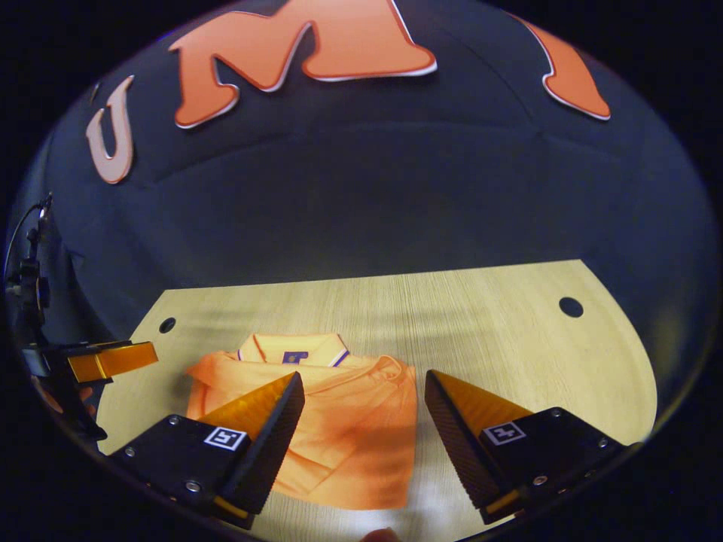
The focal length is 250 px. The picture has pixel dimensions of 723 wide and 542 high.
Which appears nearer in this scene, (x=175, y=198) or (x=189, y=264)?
(x=175, y=198)

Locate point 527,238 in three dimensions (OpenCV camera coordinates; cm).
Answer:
(28.6, -6.6, 34.3)

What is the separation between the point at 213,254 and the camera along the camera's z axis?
1.332 ft

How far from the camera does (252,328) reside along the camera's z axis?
0.372 metres

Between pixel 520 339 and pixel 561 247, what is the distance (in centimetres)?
23.7

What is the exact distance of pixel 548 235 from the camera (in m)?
0.330

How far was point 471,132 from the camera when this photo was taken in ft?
0.725

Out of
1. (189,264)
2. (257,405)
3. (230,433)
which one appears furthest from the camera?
(189,264)

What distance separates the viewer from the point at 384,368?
275mm

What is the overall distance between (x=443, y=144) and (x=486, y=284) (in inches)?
10.70

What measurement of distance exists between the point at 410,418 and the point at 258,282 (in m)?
0.401

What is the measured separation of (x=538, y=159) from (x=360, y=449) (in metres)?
0.453

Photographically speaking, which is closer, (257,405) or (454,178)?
(257,405)

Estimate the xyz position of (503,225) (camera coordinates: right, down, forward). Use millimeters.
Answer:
(224, -83, 329)

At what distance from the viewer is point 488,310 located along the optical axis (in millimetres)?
335

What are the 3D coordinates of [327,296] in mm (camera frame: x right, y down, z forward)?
(-60, 50, 419)

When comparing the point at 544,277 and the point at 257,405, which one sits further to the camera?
the point at 544,277

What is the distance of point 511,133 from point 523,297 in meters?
0.289

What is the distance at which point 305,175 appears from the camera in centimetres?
28.7

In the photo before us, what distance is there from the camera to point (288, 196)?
314 millimetres

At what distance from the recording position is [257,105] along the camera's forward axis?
0.202 meters

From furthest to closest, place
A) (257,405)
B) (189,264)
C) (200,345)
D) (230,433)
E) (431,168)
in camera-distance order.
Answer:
1. (189,264)
2. (200,345)
3. (431,168)
4. (257,405)
5. (230,433)

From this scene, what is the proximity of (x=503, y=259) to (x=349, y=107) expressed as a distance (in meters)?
0.373
